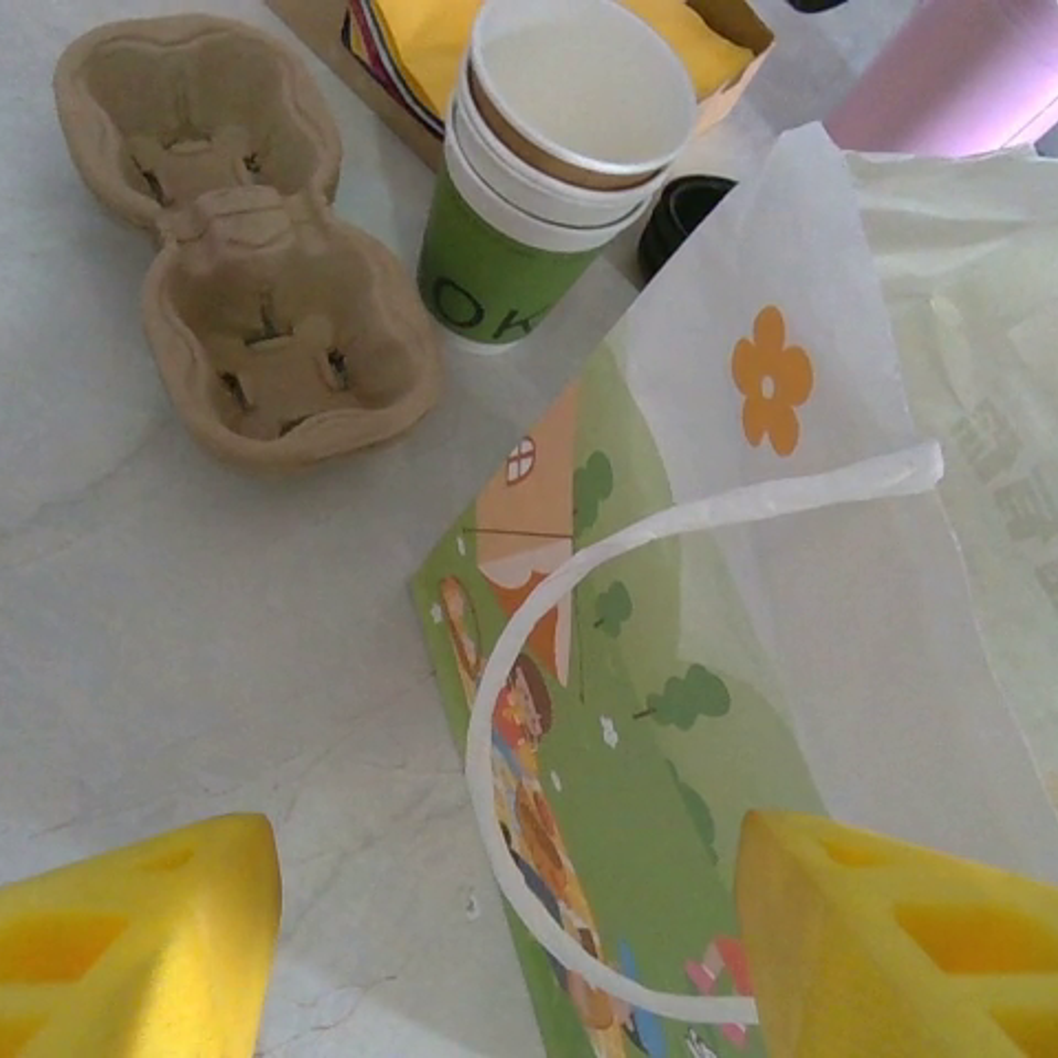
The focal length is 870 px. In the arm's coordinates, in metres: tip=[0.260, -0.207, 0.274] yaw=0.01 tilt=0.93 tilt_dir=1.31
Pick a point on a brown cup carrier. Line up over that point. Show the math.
Brown cup carrier: pixel (294, 340)
Going straight down, the gripper lands at: (266, 905)
Error right in the image ≈ -0.013 m (as if seen from straight overhead; perspective puts the point's pixel right of the landing spot)
Error up in the image ≈ 0.228 m
Image right, in the arm's axes = (cos(yaw), sin(yaw)) = (cos(0.01), sin(0.01)) = (1.000, 0.010)
Image up, in the arm's axes = (-sin(yaw), cos(yaw)) = (-0.010, 1.000)
Move = error right · image right + error up · image up = -0.013 · (1.000, 0.010) + 0.228 · (-0.010, 1.000) = (-0.015, 0.228) m
Goal = tip + move = (0.260, -0.207) + (-0.015, 0.228) = (0.245, 0.021) m
Distance to move = √((-0.015)² + 0.228²) = 0.228 m
Lined up before the move (within 0.02 m)? 0.228 ≥ 0.02, so no
